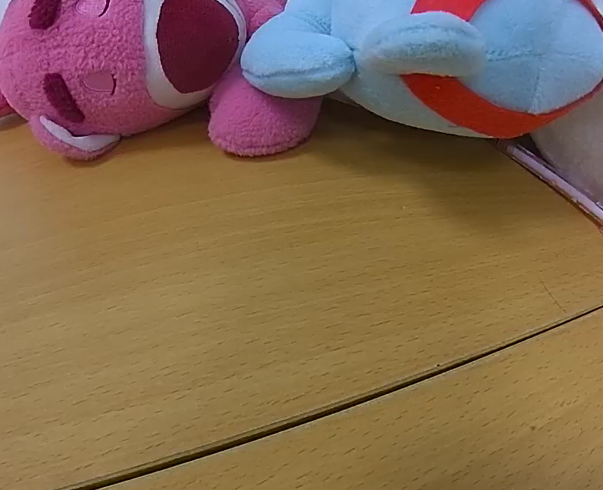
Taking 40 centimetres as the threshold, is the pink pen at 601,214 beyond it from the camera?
No.
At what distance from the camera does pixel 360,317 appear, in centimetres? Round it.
Roughly 15 centimetres from the viewpoint.
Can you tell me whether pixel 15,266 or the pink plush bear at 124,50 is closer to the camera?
Pixel 15,266, it seems.
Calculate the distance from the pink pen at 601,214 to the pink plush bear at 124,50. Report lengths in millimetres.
Around 249 millimetres.
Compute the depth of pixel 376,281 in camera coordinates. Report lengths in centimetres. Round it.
Its depth is about 17 centimetres.
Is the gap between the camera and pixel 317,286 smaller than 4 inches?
No.
